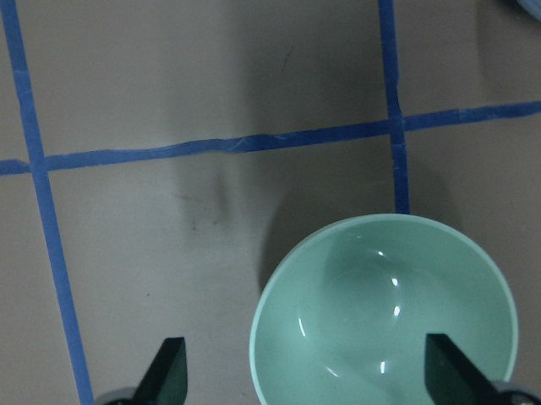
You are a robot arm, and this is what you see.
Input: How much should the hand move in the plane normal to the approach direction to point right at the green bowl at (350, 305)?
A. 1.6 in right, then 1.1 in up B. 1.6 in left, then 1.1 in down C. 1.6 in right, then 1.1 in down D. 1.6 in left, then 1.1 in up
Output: C
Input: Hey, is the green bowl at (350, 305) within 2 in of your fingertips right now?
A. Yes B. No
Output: B
